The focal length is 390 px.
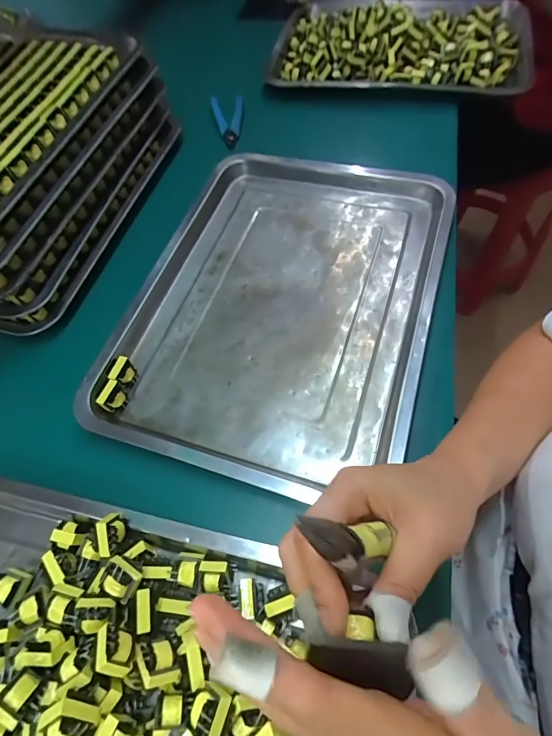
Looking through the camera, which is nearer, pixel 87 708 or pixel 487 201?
pixel 87 708

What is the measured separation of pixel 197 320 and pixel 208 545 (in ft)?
0.725

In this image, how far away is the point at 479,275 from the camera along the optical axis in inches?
46.74

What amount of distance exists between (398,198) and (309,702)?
47.6 centimetres

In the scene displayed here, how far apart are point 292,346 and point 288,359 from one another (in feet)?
0.050

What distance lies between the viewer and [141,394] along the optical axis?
1.231ft

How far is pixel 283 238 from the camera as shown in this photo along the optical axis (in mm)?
459

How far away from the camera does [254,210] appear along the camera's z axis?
19.20 inches

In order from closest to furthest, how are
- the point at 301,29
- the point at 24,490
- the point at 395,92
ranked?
the point at 24,490
the point at 395,92
the point at 301,29

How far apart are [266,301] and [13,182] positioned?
0.869 feet

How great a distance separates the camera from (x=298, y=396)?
1.165ft

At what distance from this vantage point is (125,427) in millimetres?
347

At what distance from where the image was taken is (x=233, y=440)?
0.338 m

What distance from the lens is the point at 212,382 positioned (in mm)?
374

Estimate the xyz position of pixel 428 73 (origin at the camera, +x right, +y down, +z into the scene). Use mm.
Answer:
(213, -410, 544)

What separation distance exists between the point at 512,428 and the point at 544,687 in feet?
0.509

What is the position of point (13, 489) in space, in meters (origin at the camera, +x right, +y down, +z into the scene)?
(-0.212, 0.098, 0.315)

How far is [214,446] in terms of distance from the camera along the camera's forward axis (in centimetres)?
33.5

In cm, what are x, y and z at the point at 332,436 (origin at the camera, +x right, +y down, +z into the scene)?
(4.7, 5.8, 33.0)

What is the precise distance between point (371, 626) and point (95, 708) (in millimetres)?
169

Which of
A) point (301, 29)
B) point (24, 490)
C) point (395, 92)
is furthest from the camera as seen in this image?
point (301, 29)

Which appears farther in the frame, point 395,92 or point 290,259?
point 395,92

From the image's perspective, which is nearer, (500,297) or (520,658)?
(520,658)
